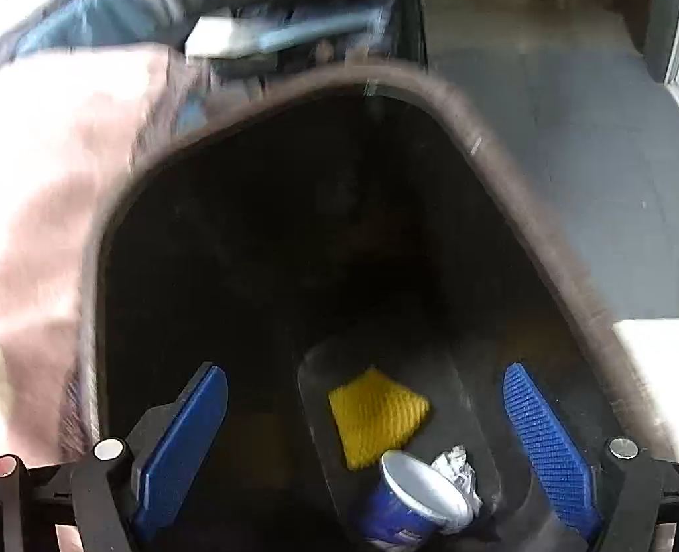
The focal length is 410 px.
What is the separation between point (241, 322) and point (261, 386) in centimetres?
6.4

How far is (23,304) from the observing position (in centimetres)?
15.4

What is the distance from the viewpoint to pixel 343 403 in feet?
1.350

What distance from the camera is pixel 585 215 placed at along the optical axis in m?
0.814

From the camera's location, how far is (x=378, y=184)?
0.265 metres

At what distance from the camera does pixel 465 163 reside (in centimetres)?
17.1

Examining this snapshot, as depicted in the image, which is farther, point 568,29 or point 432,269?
point 568,29

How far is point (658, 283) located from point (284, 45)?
87.5 centimetres

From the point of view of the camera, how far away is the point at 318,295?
14.98 inches

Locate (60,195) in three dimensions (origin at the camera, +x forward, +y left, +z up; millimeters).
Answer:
(194, 164, 45)

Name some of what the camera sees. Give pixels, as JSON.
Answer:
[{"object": "blue cup", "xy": [412, 501]}, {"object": "yellow net", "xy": [375, 415]}]

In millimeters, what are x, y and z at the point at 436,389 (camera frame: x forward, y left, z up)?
(399, -98, -116)

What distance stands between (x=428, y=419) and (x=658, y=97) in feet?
4.384

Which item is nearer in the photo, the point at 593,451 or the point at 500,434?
the point at 593,451

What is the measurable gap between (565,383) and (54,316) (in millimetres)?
227

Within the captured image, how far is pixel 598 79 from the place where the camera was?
105.9cm

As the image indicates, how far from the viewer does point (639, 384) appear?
3.92 inches

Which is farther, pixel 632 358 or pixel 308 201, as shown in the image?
pixel 308 201
